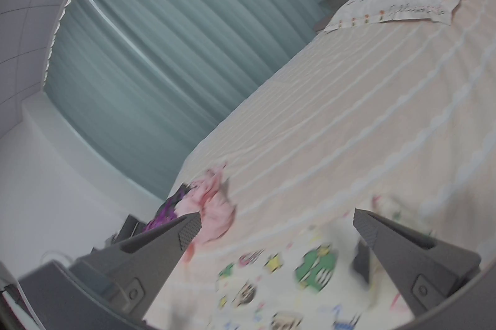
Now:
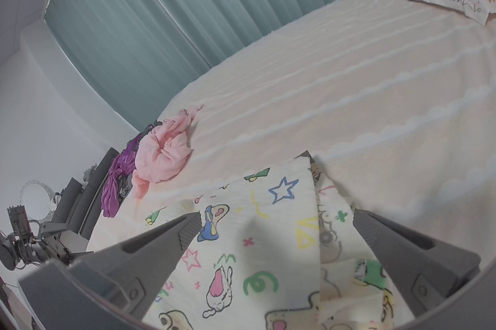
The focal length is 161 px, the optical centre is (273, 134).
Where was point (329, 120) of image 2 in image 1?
[359, 152]
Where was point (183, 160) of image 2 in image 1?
[230, 217]
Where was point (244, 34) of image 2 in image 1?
[242, 87]
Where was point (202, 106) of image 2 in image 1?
[227, 163]
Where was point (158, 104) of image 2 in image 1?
[171, 167]
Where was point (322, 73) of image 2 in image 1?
[336, 113]
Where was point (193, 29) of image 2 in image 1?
[193, 91]
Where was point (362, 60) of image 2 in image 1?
[364, 93]
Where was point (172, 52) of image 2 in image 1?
[176, 115]
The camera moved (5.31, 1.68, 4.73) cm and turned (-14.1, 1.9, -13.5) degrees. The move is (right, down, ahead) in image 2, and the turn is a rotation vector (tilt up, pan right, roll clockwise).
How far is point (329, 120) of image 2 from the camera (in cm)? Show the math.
In image 1: (359, 152)
Lens distortion: too large to triangulate
Depth ≈ 19.5 cm
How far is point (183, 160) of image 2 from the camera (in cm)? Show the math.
In image 1: (230, 217)
Lens distortion: too large to triangulate
Depth ≈ 32.1 cm
